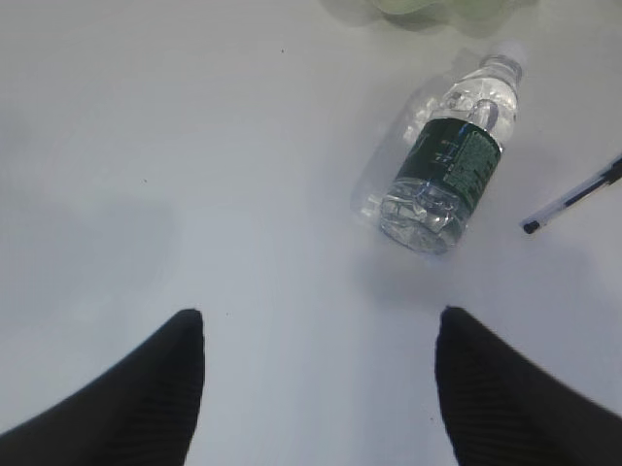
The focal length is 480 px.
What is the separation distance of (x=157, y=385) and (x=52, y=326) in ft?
0.93

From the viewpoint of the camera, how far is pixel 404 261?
359mm

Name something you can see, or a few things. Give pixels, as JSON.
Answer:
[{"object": "water bottle", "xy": [449, 165]}]

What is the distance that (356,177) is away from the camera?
14.78 inches

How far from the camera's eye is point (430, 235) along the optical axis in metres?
0.32

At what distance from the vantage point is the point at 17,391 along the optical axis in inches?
12.40

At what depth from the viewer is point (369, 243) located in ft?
1.19

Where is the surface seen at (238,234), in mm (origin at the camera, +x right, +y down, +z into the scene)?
(-54, 13, 355)

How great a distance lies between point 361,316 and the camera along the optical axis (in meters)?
0.34

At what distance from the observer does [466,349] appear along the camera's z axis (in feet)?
0.33

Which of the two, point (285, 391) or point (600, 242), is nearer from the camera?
point (285, 391)

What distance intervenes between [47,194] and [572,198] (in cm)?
40.2

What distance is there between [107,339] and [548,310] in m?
0.32

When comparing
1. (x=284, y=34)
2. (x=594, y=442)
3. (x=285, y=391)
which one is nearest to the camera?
(x=594, y=442)

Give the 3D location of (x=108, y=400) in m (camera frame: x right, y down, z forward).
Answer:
(-0.033, 0.030, 0.078)

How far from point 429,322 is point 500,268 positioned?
0.232 ft

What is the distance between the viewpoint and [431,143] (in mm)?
334

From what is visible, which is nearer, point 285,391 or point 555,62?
point 285,391
